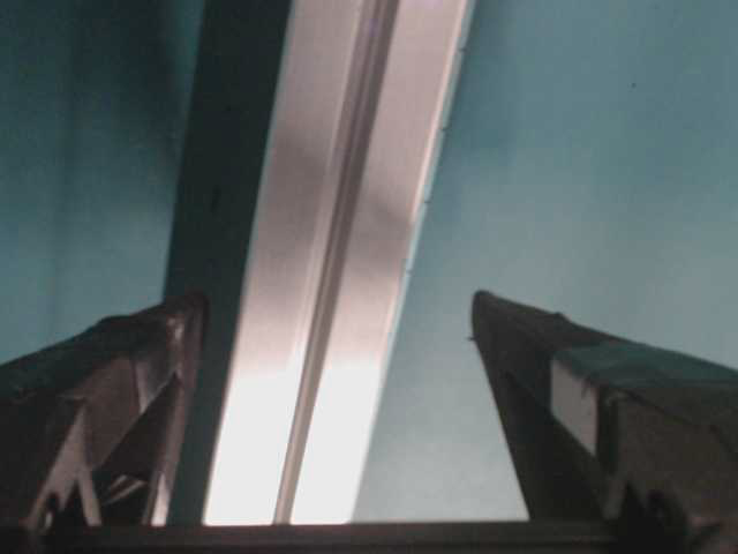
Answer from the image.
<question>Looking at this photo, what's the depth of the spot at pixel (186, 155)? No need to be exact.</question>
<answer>18 centimeters</answer>
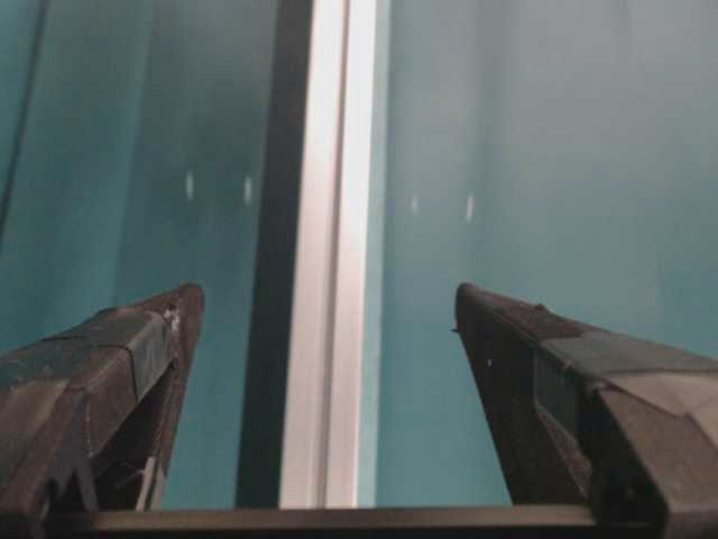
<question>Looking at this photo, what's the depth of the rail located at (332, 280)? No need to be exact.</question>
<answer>32 centimeters</answer>
